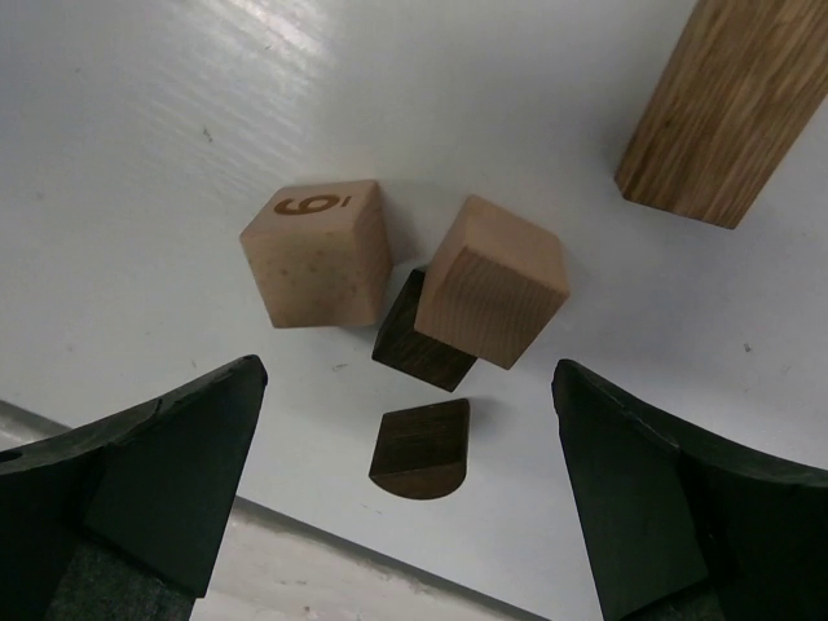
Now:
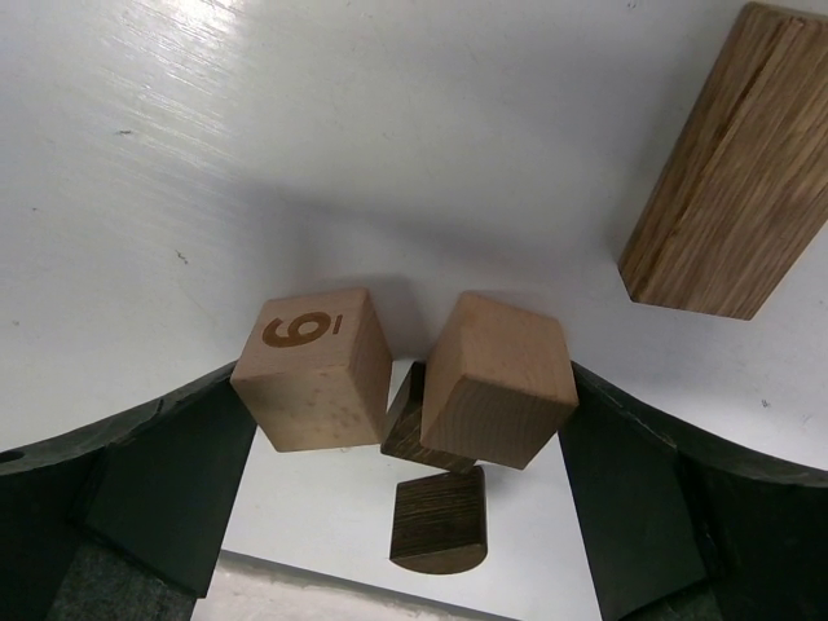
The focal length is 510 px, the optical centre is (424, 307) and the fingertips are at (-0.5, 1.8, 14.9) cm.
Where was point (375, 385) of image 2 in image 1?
[374, 268]
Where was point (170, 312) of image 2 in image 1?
[187, 194]
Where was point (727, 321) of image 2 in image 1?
[713, 235]
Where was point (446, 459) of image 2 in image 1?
[435, 371]
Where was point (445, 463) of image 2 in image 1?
[434, 376]
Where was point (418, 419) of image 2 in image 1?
[414, 312]
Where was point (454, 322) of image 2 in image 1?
[459, 218]
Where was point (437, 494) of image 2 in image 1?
[422, 422]
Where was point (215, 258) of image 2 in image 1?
[237, 137]
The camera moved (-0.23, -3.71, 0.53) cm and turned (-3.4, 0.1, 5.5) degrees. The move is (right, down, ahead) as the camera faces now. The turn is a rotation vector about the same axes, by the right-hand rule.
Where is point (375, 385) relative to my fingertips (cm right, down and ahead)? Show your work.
Match in image 1: (374, 268)
Lens distortion: small
Corrected for the turn = (374, 268) rotated by (3.4, -0.1, -5.5) degrees = (368, 242)
Parallax in y = 242 - 385 = -143 px
Pixels from centre = 242 - 307 = -65 px
Depth = (focal length * move down - pixels from centre * move ahead) / parallax = (510 * (-3.71) - (-65) * 0.53) / (-143) = (-1892.1 - (-34.45)) / (-143) = -1857.65 / (-143) = 13.0 cm
Right of the camera = (x - centre x) * depth / focal length = (375 - 424) * 13.0 / 510 = -1.2 cm
Down from the camera = (y - centre y) * depth / focal length = (385 - 307) * 13.0 / 510 = 2.0 cm
Offset = (right, down, depth) - fingertips = (-1.2, 2.0, 13.0) - (-0.5, 1.8, 14.9) = (-0.7, 0.2, -1.9) cm
Between the fingers? maybe
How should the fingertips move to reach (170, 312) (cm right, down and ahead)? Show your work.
Match in image 1: (187, 194)
Lens distortion: small
Corrected for the turn = (187, 194) rotated by (3.4, -0.1, -5.5) degrees = (171, 186)
Parallax in y = 186 - 312 = -126 px
Pixels from centre = 186 - 307 = -121 px
Depth = (focal length * move down - pixels from centre * move ahead) / parallax = (510 * (-3.71) - (-121) * 0.53) / (-126) = (-1892.1 - (-64.13)) / (-126) = -1827.97 / (-126) = 14.5 cm
Right of the camera = (x - centre x) * depth / focal length = (170 - 424) * 14.5 / 510 = -7.2 cm
Down from the camera = (y - centre y) * depth / focal length = (312 - 307) * 14.5 / 510 = 0.1 cm
Offset = (right, down, depth) - fingertips = (-7.2, 0.1, 14.5) - (-0.5, 1.8, 14.9) = (-6.7, -1.7, -0.4) cm
Between the fingers? no
